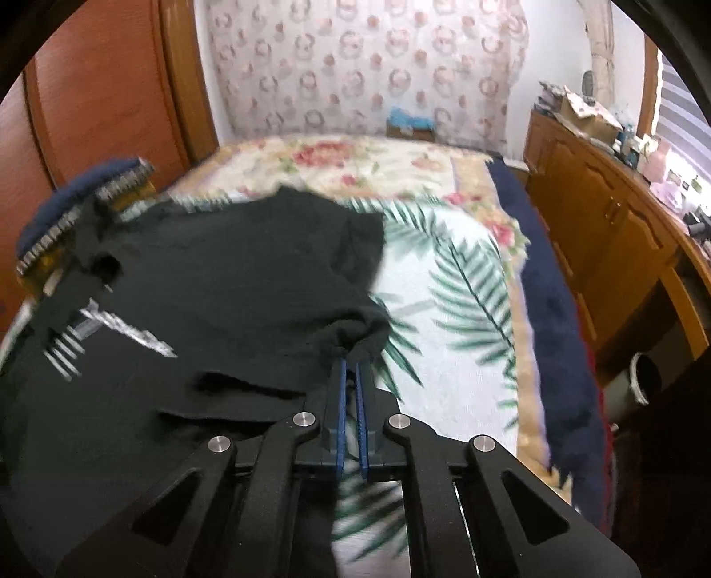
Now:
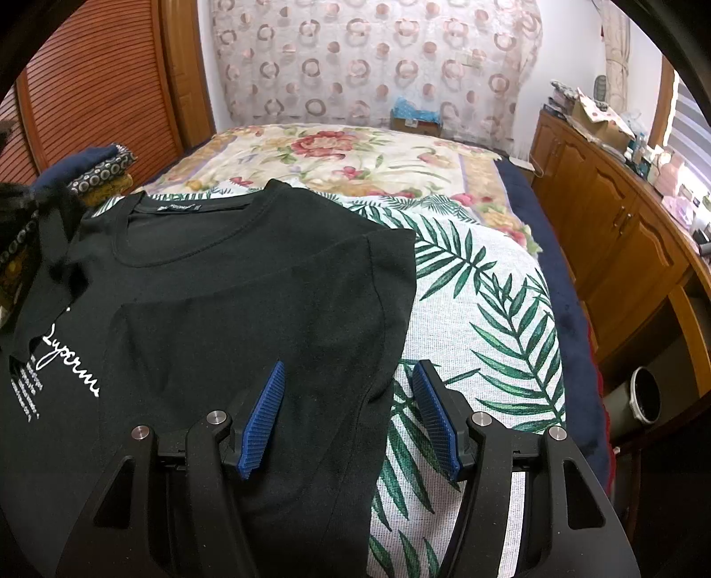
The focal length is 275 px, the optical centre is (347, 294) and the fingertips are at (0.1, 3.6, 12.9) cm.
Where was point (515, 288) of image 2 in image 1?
[468, 248]
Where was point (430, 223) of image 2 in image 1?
[401, 209]
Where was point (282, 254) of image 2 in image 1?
[286, 236]
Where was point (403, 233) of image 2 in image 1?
[376, 215]
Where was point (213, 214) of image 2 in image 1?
[226, 213]
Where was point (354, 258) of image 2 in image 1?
[339, 234]
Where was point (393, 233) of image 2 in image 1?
[369, 216]
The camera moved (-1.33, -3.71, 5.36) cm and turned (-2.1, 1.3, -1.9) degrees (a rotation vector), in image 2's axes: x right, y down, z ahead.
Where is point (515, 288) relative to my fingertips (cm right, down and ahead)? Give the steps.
Same point in image 1: (468, 248)
Lens distortion: too large to triangulate
Estimated depth: about 15.3 cm
Right of the camera: about 10.8 cm
Down from the camera: about -0.4 cm
Offset = (right, down, depth) - fingertips = (10.8, -0.4, 15.3) - (0.1, 3.6, 12.9) = (10.7, -4.0, 2.4) cm
Between the fingers? no
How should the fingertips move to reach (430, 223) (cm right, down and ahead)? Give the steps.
Same point in image 1: (401, 209)
Lens distortion: small
Corrected for the turn = (401, 209) rotated by (2.1, -1.3, 1.9) degrees = (398, 200)
Disparity in x = 398 - 430 = -32 px
Pixels from centre = 398 - 347 = 51 px
Depth = (focal length * move right - pixels from centre * move ahead) / disparity = (275 * (-1.33) - 51 * 5.36) / (-32) = (-365.75 - 273.36) / (-32) = -639.11 / (-32) = 20.0 cm
Right of the camera: about 6.4 cm
Down from the camera: about -5.5 cm
Offset = (right, down, depth) - fingertips = (6.4, -5.5, 20.0) - (0.1, 3.6, 12.9) = (6.3, -9.1, 7.1) cm
Between the fingers? no
